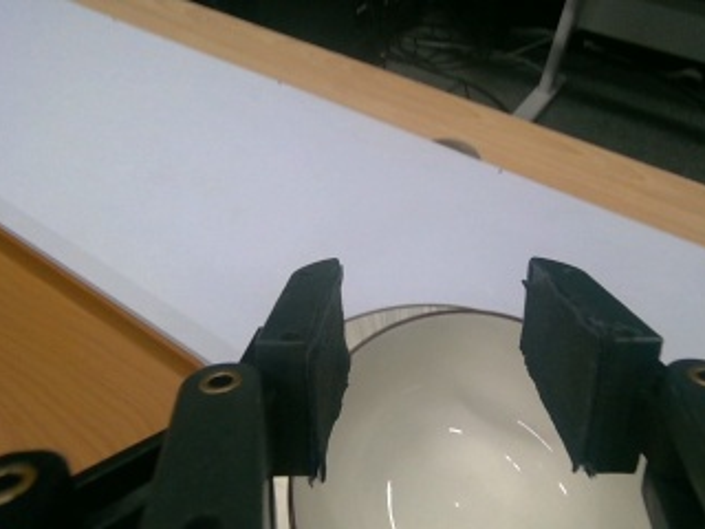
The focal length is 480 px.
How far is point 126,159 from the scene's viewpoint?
0.343 m

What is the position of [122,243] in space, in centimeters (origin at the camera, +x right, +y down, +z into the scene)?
(-13.5, -1.2, 29.4)

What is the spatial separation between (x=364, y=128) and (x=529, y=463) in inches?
10.38

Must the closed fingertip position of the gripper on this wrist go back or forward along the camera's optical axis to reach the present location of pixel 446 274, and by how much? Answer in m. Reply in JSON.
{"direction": "forward", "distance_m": 0.162}

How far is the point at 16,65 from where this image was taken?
0.423 m

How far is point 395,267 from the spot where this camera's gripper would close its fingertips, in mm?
166

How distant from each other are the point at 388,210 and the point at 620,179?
0.621 feet

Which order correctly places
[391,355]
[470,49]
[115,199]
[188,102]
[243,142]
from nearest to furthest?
1. [391,355]
2. [115,199]
3. [243,142]
4. [188,102]
5. [470,49]

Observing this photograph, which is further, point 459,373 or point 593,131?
point 593,131

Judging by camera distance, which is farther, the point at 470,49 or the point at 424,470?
the point at 470,49

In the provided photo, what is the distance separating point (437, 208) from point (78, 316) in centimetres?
21.2

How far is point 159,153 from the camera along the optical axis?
0.348m

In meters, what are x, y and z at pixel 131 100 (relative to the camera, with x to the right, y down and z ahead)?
(-0.173, -0.129, 0.390)

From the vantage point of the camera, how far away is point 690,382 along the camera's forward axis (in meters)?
0.060

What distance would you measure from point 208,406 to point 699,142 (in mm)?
1725

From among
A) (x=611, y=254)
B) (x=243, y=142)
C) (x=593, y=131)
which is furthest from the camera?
(x=593, y=131)

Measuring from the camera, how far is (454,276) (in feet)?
0.893

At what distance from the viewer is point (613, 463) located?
0.071 metres

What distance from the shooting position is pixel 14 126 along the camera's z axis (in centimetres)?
36.8

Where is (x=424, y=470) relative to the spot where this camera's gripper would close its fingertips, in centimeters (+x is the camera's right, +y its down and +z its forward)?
(1.0, 7.4, 7.5)

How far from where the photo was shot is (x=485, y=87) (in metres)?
1.545

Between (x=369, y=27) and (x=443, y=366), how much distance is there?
1.675 meters

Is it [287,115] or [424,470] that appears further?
[287,115]

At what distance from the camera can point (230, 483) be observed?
0.050 meters

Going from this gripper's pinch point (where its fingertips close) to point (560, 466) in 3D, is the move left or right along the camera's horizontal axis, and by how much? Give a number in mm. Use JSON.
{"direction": "right", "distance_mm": 60}

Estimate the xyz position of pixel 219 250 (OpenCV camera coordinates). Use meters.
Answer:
(-0.078, -0.008, 0.289)

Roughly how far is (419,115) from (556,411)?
1.169 feet
